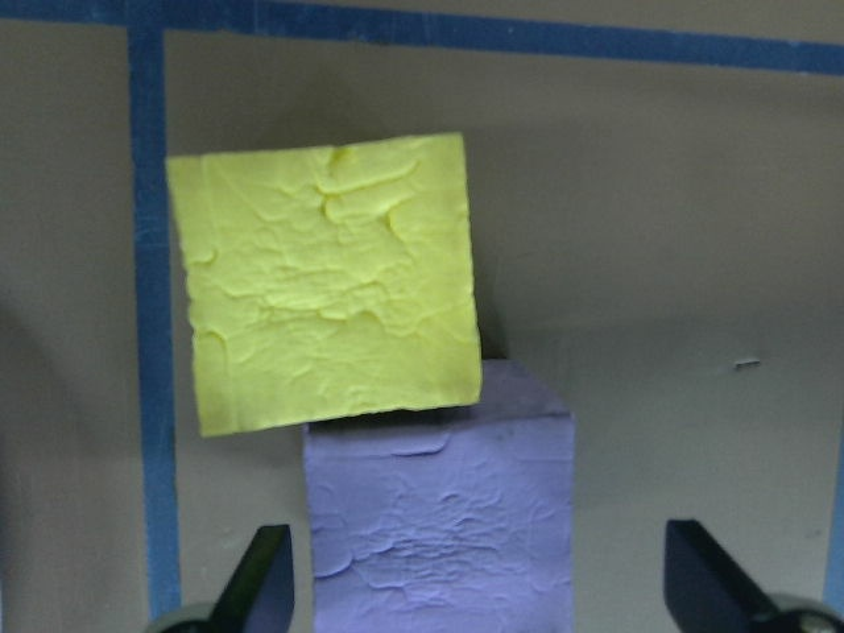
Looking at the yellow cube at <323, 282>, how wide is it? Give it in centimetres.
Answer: 5.9 cm
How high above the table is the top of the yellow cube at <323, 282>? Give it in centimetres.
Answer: 6.0 cm
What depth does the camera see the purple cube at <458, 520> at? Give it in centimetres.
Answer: 14.1 cm
